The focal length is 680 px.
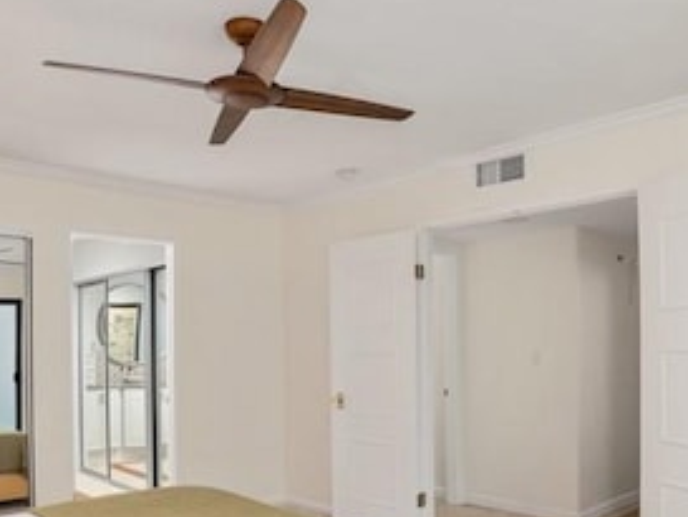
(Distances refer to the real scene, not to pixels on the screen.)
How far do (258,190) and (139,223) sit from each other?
2.90 feet

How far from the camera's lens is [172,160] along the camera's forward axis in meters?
4.47

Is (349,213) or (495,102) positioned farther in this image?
(349,213)

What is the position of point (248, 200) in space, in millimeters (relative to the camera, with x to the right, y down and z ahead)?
(-733, -416, 5566)

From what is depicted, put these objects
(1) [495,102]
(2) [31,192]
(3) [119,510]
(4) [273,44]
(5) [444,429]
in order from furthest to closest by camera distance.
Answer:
(5) [444,429]
(2) [31,192]
(1) [495,102]
(3) [119,510]
(4) [273,44]

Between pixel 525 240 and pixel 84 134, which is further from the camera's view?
pixel 525 240

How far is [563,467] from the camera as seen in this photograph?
4860 millimetres

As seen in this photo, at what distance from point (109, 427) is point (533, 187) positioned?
4.27m

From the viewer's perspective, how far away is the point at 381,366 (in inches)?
185

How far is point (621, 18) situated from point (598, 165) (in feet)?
4.06

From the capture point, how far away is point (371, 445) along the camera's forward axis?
472 centimetres

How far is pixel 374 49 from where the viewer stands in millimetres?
2915

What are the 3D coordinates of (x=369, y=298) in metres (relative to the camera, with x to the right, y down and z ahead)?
(0.20, 0.32, 4.86)

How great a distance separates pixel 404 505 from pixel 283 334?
6.24ft

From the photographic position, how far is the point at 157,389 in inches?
232

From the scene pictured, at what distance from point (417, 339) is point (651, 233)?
1723mm

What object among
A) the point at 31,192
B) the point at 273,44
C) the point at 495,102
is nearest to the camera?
the point at 273,44

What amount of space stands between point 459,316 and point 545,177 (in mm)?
2051

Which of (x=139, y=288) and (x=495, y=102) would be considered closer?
(x=495, y=102)

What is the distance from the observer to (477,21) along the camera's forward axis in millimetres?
2673

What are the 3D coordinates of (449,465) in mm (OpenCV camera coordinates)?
(922, 1792, 5566)

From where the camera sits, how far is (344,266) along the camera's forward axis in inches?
200

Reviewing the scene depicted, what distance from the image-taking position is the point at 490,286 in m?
5.62
